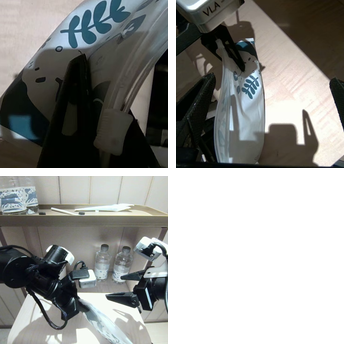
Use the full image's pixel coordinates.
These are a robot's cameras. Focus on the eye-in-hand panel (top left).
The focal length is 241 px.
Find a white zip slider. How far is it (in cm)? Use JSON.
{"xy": [111, 132], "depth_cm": 7.4}
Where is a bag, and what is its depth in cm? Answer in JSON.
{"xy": [103, 16], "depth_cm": 13.8}
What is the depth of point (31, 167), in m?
0.196
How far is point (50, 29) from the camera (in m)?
0.204
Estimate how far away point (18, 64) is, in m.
0.200
